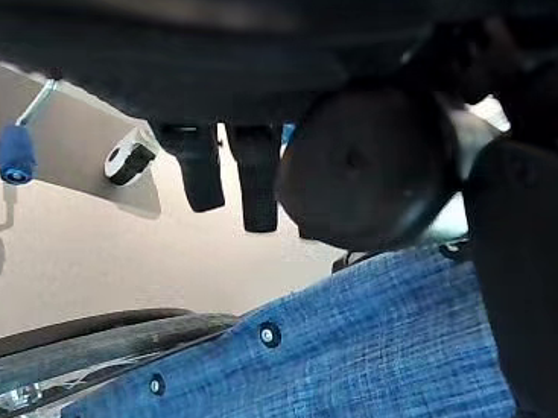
Estimate the camera's range to the surface at [28, 38]. [millimeters] Roughly is fine. Spell it out. Answer: forty-nine millimetres
How much distance separates the camera from the surface at [537, 395] (millimeters)? Roughly is fine. Spell it out. Answer: sixty-seven millimetres
Which object lies further away from the lens, the surface at [523, 177] or the surface at [485, 377]? Answer: the surface at [485, 377]
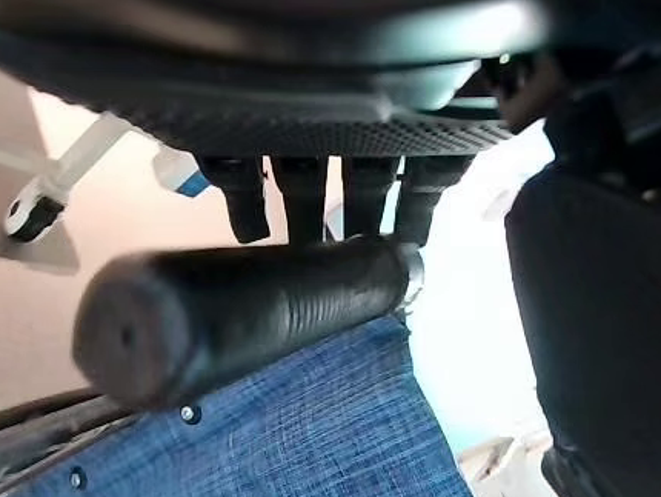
Estimate the camera's range to the surface at [561, 323]. [millimeters] Roughly is fine. Spell it out. Answer: sixty-seven millimetres
How much distance separates the camera from the surface at [555, 305] (millimeters)? Roughly is fine. Spell it out. Answer: sixty-seven millimetres
Which object lies further away from the lens, the surface at [146, 285] or the surface at [220, 440]? Answer: the surface at [220, 440]
